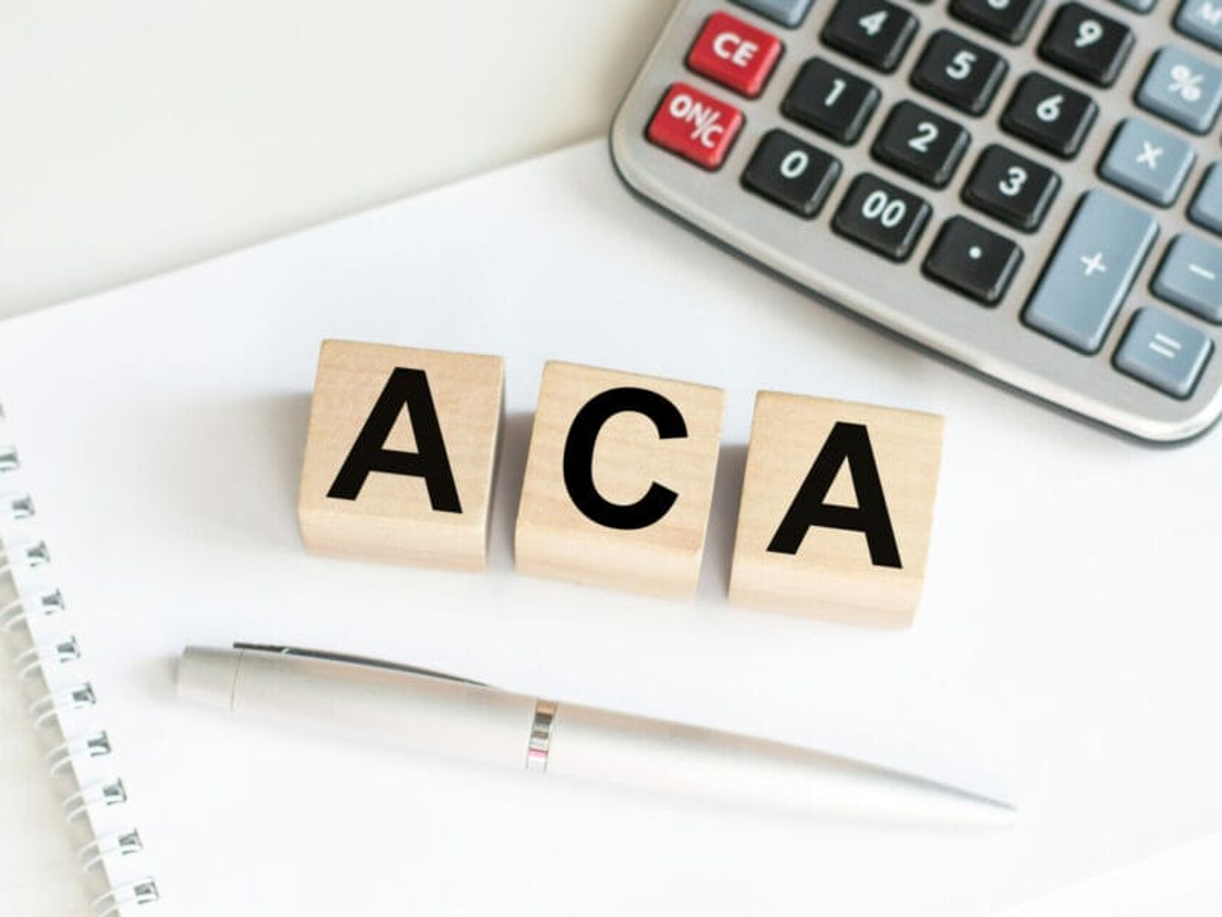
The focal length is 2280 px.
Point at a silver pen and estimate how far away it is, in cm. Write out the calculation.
Pixel: (562, 735)
Edge pixels: (184, 668), (1008, 821)
Size in pixels = √((1008 - 184)² + (821 - 668)²) = 838 px
Physical size ≈ 13.6 cm
Distance = focal length × physical size / size in pixels = 2280 × 13.6 / 838 = 37.0 cm
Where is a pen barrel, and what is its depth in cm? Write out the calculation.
Pixel: (753, 772)
Edge pixels: (552, 735), (1010, 813)
Size in pixels = √((1010 - 552)² + (813 - 735)²) = 465 px
Physical size ≈ 7.5 cm
Distance = focal length × physical size / size in pixels = 2280 × 7.5 / 465 = 36.8 cm
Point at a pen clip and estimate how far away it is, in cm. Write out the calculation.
Pixel: (353, 661)
Edge pixels: (234, 645), (484, 685)
Size in pixels = √((484 - 234)² + (685 - 645)²) = 253 px
Physical size ≈ 4.2 cm
Distance = focal length × physical size / size in pixels = 2280 × 4.2 / 253 = 37.8 cm
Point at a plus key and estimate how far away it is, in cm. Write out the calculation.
Pixel: (1091, 271)
Edge pixels: (1057, 340), (1126, 204)
Size in pixels = √((1126 - 1057)² + (340 - 204)²) = 153 px
Physical size ≈ 2.6 cm
Distance = focal length × physical size / size in pixels = 2280 × 2.6 / 153 = 38.7 cm
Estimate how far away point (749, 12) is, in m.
0.41
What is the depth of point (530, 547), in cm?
37.5
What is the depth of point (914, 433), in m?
0.38
